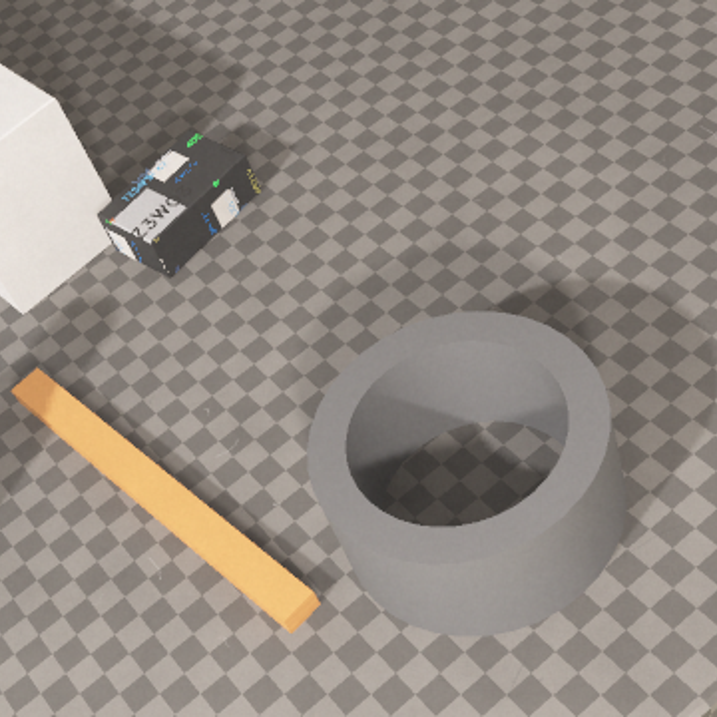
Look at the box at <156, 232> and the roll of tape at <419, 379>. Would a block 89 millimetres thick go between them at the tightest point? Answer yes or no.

Yes.

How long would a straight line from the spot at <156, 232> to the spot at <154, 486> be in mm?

Roughly 125 millimetres.

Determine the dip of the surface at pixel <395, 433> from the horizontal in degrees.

Roughly 90 deg.

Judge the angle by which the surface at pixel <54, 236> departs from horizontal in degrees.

Roughly 90 deg.

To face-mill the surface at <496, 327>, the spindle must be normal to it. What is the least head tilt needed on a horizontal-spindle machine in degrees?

Roughly 90 deg.

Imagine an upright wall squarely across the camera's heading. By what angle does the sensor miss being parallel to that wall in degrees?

Roughly 48 deg.

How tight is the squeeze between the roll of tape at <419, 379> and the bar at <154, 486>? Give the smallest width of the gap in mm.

Roughly 16 millimetres.

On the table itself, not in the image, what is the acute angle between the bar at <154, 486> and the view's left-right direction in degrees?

Roughly 46 deg.

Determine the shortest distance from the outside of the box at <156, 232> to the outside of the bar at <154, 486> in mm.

Roughly 69 millimetres.

